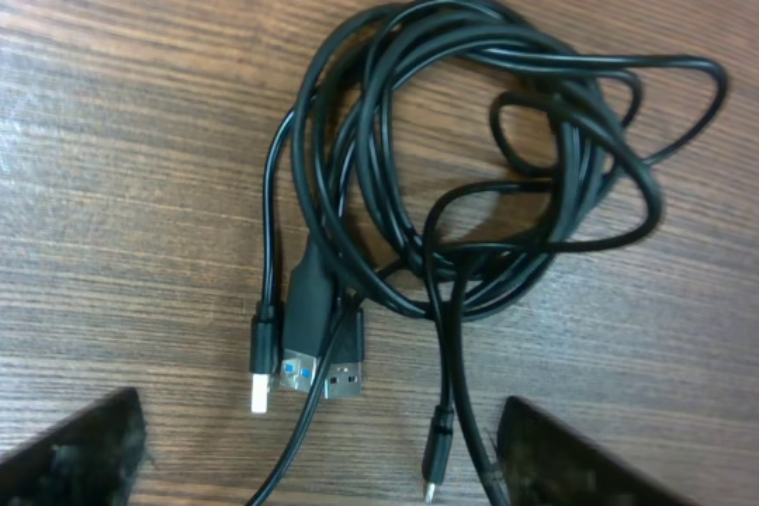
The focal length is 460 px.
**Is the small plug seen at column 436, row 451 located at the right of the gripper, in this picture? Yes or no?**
yes

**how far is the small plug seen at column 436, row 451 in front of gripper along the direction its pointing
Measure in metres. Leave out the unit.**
0.032

